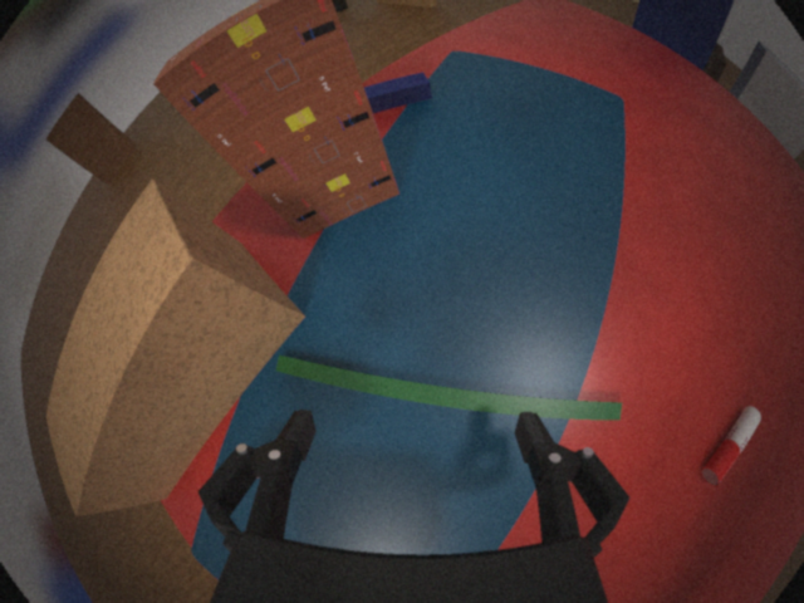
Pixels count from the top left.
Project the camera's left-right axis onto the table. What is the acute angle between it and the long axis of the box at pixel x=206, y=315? about 48°
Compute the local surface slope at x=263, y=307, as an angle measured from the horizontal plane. about 90°
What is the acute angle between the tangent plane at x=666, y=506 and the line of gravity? about 90°
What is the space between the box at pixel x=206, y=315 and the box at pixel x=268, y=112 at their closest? about 4 cm
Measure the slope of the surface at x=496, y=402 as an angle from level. about 0°
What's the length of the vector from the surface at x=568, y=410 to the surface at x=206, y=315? about 21 cm
